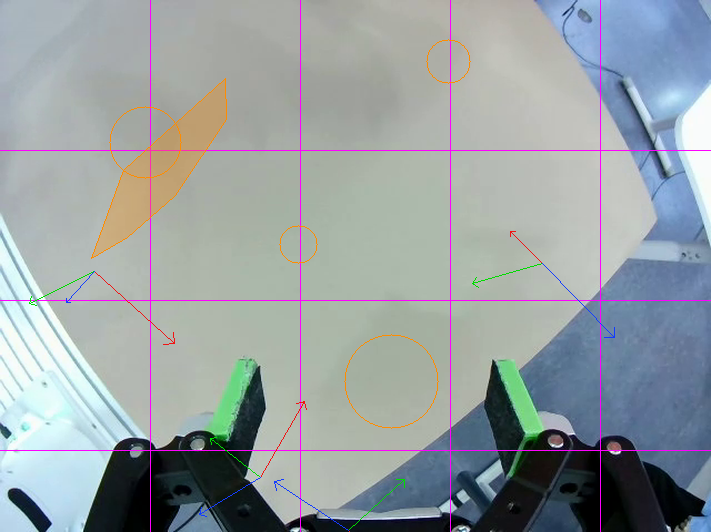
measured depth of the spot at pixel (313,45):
12.6 inches
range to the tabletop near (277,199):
12.9 inches
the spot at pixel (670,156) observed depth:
58.4 inches
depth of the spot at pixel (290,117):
12.7 inches
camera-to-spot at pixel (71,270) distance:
11.7 inches
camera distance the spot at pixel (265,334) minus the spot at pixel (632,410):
-46.8 inches
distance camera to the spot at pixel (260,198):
12.8 inches
